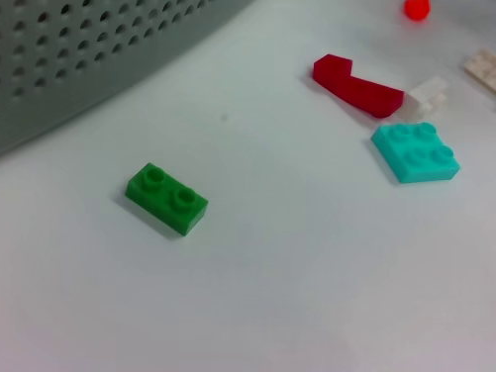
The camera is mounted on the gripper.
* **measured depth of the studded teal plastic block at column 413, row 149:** 0.299 meters
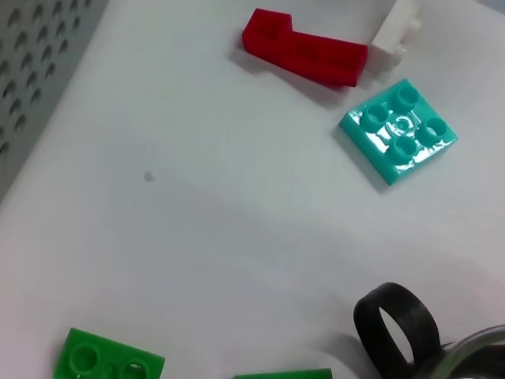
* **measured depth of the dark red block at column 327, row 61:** 0.259 meters
